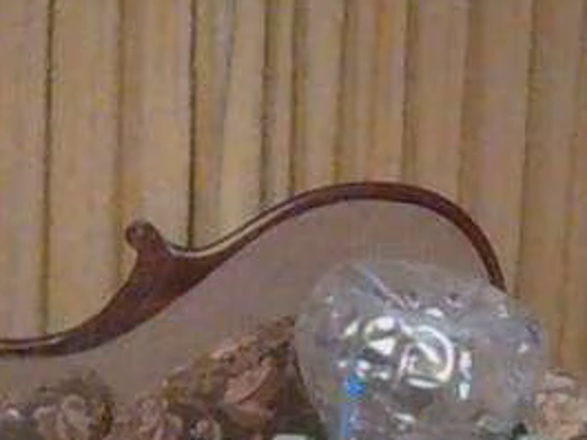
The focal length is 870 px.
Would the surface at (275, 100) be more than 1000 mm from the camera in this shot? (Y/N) Y
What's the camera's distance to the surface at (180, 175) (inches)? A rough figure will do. Approximately 94 in.
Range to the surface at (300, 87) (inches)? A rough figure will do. Its depth is about 95 in.
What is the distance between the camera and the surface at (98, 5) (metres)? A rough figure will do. About 2.37 m from the camera.
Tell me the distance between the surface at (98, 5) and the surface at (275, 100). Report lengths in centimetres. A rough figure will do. I'd say 54 cm.
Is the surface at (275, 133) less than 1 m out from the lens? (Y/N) N
